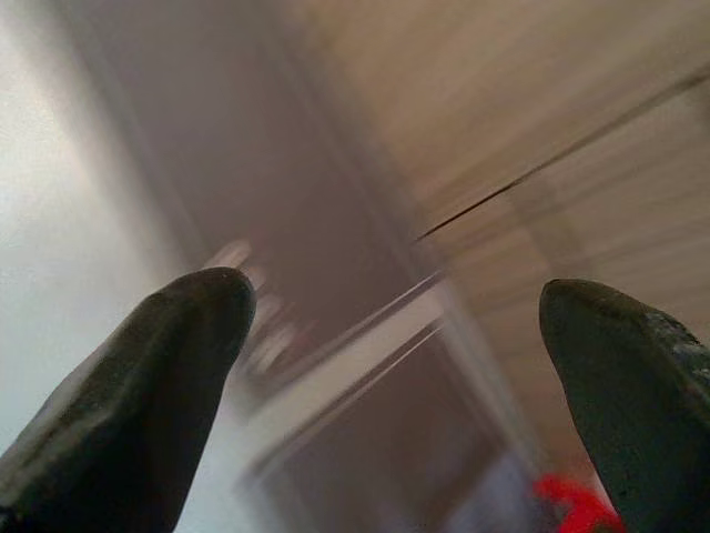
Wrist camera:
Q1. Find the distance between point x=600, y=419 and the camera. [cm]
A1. 7.9 centimetres.

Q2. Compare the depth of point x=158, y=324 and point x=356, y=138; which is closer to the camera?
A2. Point x=158, y=324.

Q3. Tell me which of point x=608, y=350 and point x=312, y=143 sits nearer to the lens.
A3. Point x=608, y=350.

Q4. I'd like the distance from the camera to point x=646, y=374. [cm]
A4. 6.6 centimetres.

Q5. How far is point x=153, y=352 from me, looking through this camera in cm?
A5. 6.2 centimetres.

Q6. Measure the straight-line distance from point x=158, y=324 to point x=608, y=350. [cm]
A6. 7.1 centimetres.

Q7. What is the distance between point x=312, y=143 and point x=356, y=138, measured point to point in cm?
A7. 8.8 centimetres.

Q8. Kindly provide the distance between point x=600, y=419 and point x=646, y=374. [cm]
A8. 1.8 centimetres.

